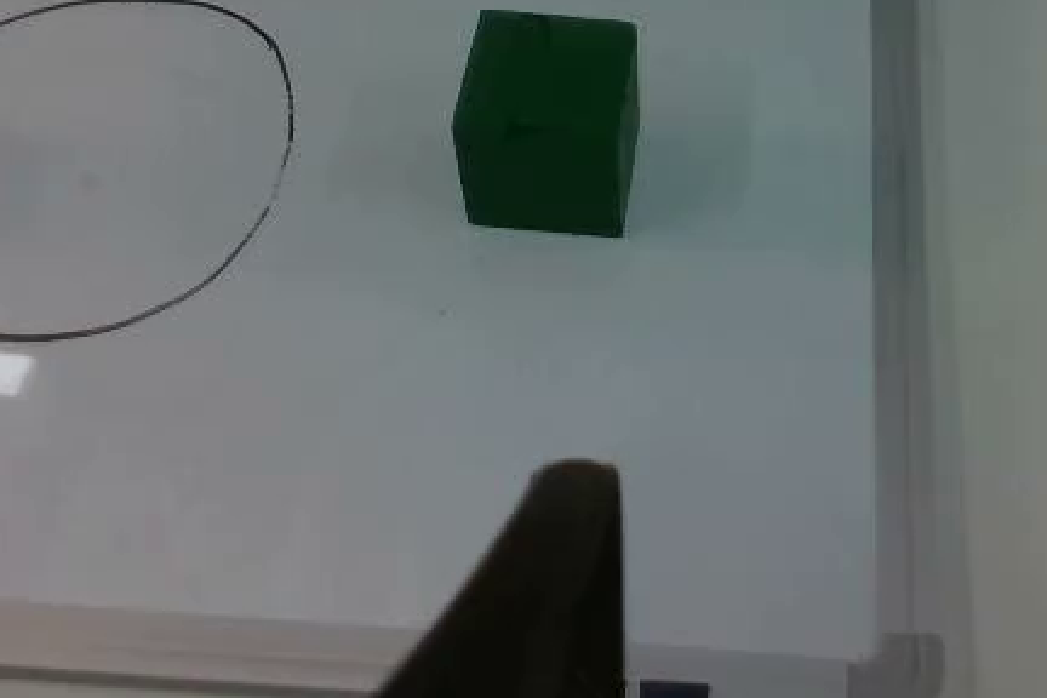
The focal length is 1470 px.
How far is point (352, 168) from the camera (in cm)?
48.7
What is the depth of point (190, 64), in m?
0.518
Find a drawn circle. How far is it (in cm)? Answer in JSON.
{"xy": [103, 139], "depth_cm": 49.6}
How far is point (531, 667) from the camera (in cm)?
8.6
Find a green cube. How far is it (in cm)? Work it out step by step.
Location: (546, 127)
Edge pixels: (537, 228), (555, 15)
Size in the image = sqrt((555 - 537)**2 + (228 - 15)**2) = 214 px
True size ~ 6.7 cm
Distance = focal length * true size / size in the image = 1470 * 6.7 / 214 = 46.0 cm
